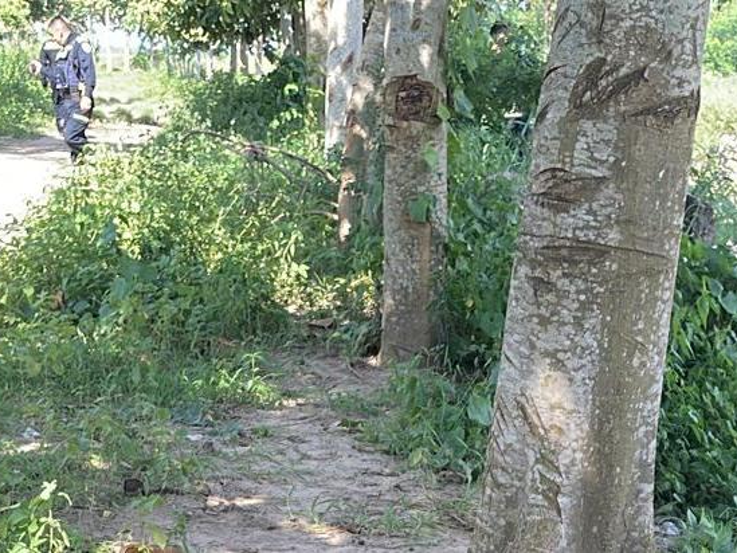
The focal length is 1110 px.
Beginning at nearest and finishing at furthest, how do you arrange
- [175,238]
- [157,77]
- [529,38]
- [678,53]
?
[678,53] → [175,238] → [529,38] → [157,77]

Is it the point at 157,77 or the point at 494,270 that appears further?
the point at 157,77

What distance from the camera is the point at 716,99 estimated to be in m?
20.5

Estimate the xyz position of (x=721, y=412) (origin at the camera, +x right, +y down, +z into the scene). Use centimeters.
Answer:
(146, 57, 458)

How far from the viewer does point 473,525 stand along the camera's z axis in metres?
4.03

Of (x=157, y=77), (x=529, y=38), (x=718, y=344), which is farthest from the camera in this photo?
(x=157, y=77)

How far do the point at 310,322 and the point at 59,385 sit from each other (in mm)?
1669

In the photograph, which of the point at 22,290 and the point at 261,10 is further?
the point at 261,10

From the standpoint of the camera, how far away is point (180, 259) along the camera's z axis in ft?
22.6

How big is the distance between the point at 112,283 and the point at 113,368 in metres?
1.08

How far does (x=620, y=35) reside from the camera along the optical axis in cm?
286

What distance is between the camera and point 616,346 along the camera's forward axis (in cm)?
300

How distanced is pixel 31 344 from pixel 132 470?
5.54 ft

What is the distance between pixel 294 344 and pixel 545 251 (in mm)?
3581

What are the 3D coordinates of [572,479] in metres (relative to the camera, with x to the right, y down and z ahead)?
(0.57, 0.57, 3.08)

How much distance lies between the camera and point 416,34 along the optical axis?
18.1 feet

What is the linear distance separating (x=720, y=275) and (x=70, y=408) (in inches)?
127

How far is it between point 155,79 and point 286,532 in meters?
25.4

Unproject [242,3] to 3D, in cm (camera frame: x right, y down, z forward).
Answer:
(-177, -383, 1556)

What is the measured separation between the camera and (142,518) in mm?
3875

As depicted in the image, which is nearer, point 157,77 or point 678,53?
point 678,53

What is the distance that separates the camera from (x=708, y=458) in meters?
4.32

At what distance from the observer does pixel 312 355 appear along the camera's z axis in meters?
6.30
